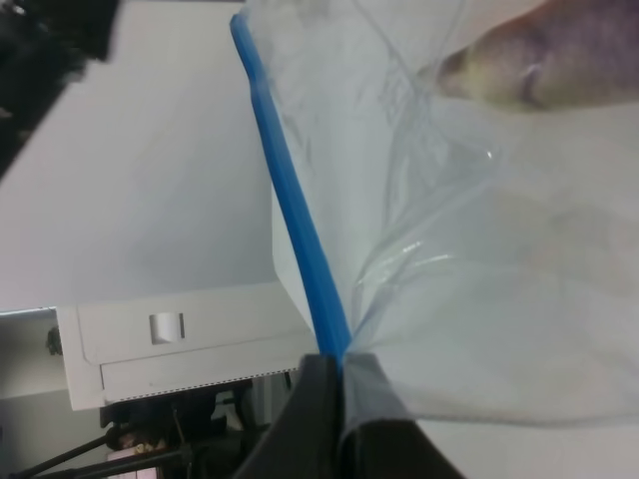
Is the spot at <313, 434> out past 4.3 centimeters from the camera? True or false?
true
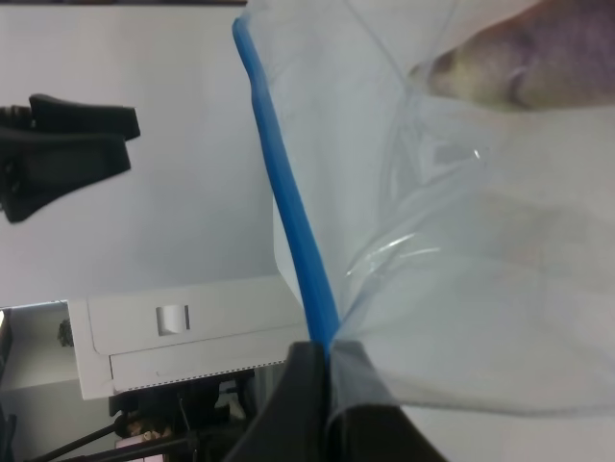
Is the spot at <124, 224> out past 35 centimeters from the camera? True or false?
true
